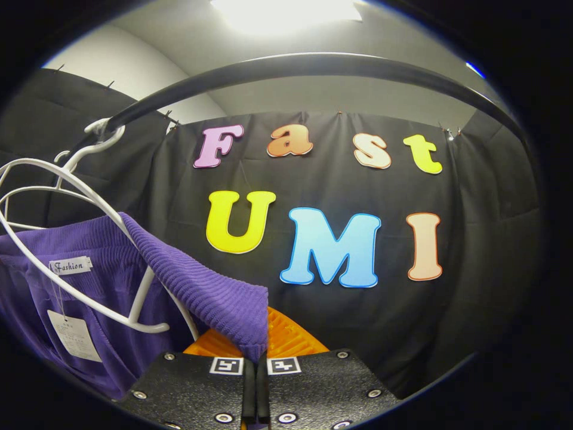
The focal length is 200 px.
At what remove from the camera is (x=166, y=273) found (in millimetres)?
91

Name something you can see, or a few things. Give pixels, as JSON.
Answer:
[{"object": "white hanger", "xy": [67, 286]}, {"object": "black rail", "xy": [302, 62]}]

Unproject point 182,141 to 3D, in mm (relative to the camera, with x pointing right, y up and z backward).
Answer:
(-639, 547, -1009)

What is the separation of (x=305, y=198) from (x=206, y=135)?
2.497 ft

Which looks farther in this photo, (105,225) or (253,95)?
(253,95)

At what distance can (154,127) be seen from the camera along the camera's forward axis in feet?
3.273

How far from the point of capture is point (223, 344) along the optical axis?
79 mm

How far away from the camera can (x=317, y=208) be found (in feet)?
2.283

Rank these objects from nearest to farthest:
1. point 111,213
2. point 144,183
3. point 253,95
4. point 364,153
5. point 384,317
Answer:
point 111,213, point 384,317, point 364,153, point 144,183, point 253,95

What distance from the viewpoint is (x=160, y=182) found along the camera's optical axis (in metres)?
0.902

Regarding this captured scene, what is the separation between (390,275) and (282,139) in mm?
803

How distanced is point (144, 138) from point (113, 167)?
33.9 centimetres

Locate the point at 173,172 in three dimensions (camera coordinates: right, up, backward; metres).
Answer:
(-0.633, 0.281, -0.928)

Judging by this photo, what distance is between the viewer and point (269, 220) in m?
0.710

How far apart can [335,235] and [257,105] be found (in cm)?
227.3

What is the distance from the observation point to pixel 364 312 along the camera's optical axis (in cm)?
53.6

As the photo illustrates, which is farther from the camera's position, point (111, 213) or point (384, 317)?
point (384, 317)

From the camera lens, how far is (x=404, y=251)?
0.587 metres
